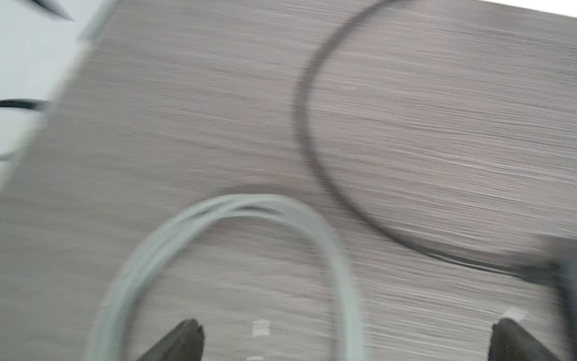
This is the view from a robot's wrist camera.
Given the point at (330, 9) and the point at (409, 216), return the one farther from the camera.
the point at (330, 9)

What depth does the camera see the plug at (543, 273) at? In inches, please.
approximately 7.8 inches

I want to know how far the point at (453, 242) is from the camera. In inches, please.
approximately 9.1 inches

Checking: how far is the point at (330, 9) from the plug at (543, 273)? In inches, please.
approximately 12.8 inches

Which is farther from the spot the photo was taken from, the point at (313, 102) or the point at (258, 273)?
the point at (313, 102)

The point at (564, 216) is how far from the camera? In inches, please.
approximately 8.9 inches

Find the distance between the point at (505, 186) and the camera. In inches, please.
approximately 9.5 inches

